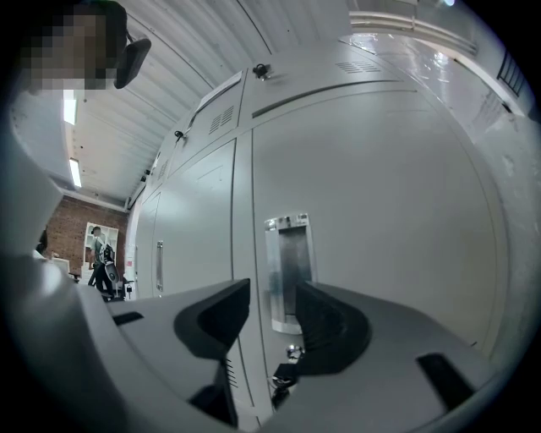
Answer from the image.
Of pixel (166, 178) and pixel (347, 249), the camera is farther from pixel (166, 178).
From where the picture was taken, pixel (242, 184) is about 0.15 metres away.
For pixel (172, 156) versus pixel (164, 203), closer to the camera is pixel (164, 203).
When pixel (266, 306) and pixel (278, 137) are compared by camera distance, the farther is pixel (278, 137).
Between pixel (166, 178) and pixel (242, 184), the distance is 0.32 metres.
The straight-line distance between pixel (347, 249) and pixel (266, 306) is 0.09 metres.
